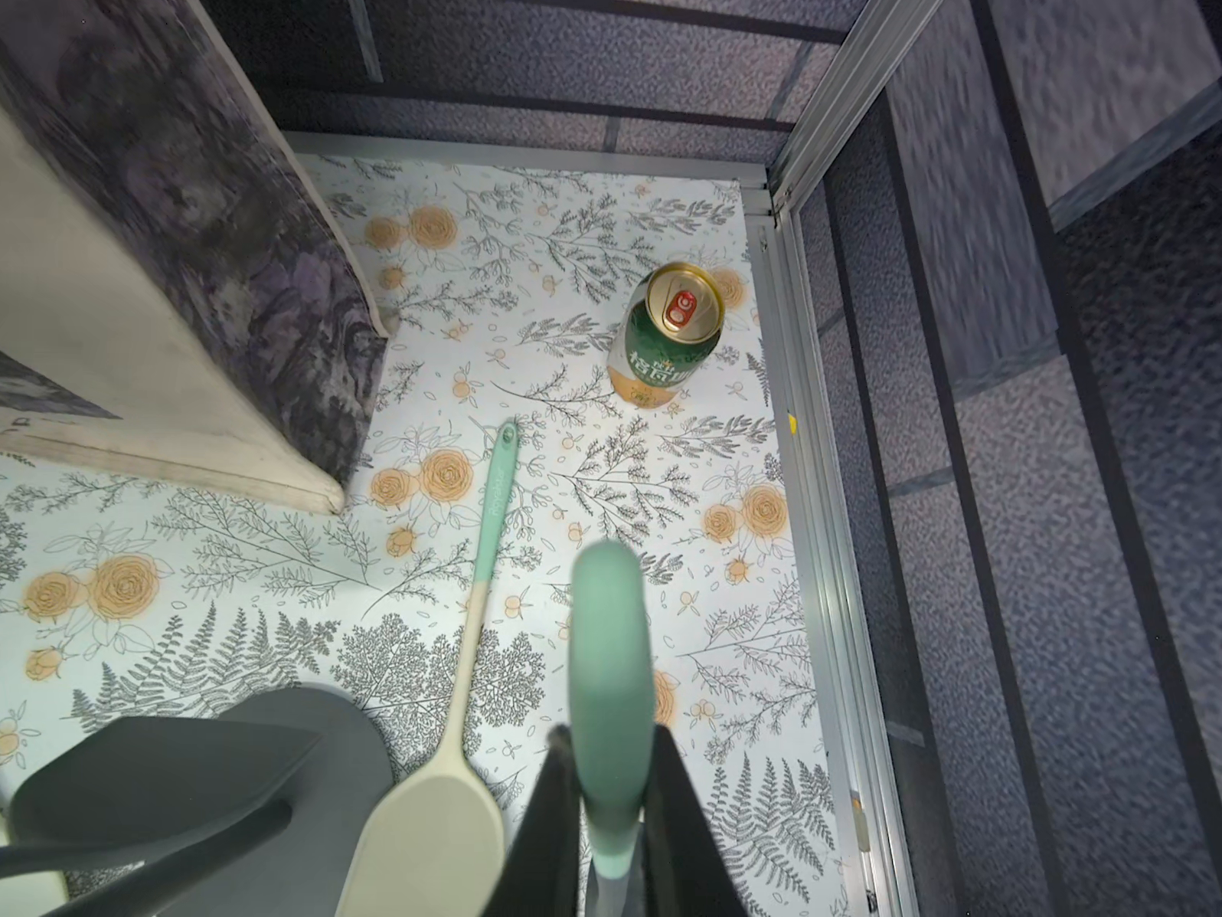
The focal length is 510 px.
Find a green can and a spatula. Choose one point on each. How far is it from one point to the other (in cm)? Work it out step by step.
Green can: pixel (666, 340), depth: about 33.2 cm
Spatula: pixel (431, 848), depth: about 34.0 cm
Difference in the image plane: about 34.8 cm
Depth difference = 34.0 - 33.2 = 0.8 cm
Distance = sqrt(difference in the image plane^2 + depth difference^2) = sqrt(34.8^2 + 0.8^2) = 34.8 cm
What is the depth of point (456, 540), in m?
0.390
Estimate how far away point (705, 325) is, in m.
0.340
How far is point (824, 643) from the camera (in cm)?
44.0
